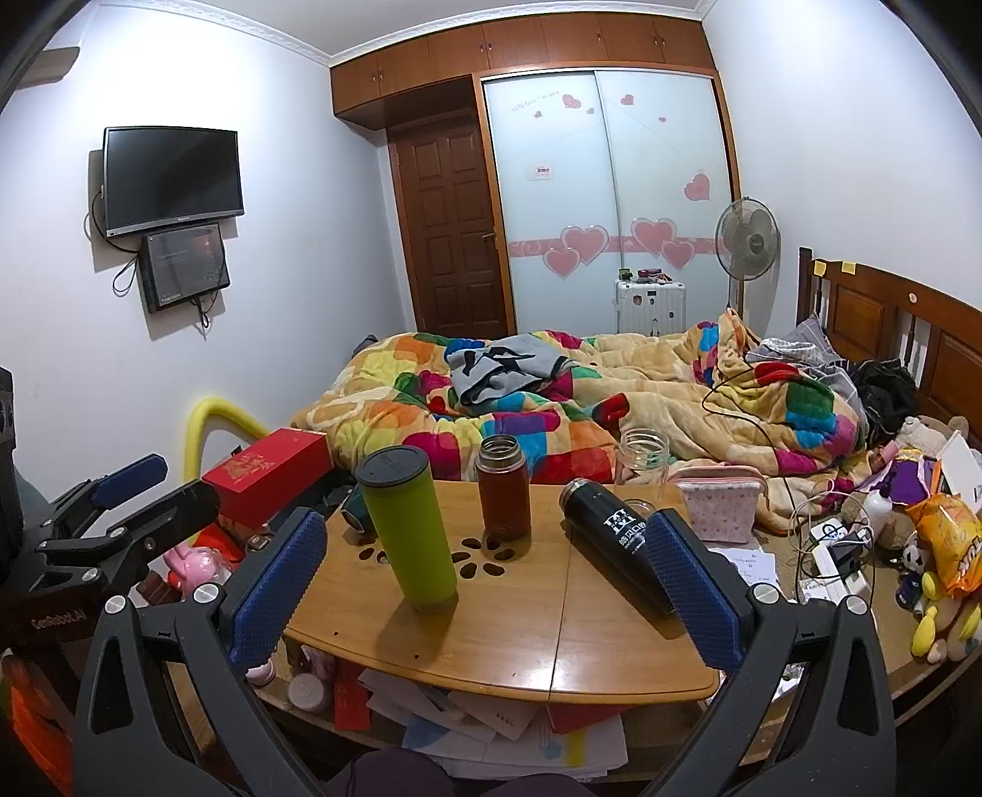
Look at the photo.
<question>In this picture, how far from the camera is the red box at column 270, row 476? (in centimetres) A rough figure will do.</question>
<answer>66 cm.</answer>
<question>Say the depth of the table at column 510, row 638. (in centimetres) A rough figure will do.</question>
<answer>33 cm.</answer>
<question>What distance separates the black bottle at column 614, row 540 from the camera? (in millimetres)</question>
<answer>369 mm.</answer>
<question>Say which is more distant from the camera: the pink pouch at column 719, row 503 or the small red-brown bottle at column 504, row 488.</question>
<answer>The pink pouch.</answer>
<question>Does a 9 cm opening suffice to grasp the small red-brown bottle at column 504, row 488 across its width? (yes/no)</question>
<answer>Yes.</answer>
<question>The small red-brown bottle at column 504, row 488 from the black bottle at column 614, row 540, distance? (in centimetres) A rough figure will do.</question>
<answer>14 cm.</answer>
